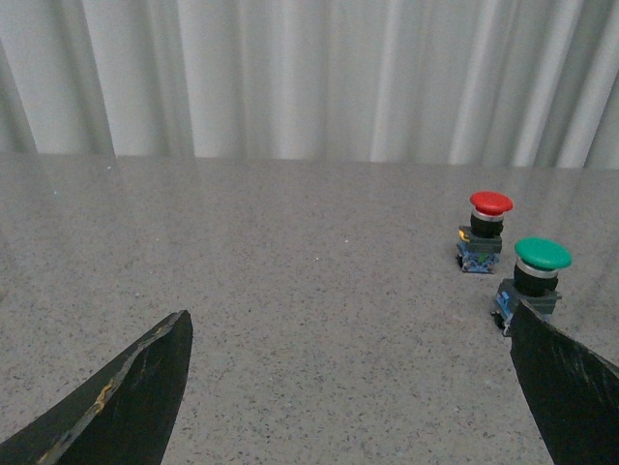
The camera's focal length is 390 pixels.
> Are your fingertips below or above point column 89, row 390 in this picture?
The fingertips appear above point column 89, row 390 in the picture.
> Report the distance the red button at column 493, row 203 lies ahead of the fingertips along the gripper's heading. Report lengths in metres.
0.240 m or so.
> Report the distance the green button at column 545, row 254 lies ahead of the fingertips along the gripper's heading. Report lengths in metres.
0.154 m or so.
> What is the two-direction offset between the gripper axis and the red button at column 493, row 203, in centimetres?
You'd move 15.9 cm right and 7.8 cm down.
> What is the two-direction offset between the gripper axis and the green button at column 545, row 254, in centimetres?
Shift 16.0 cm right and 7.8 cm down.
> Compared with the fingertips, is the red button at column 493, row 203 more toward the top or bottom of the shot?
The red button at column 493, row 203 is nearer the top of the shot than the fingertips.
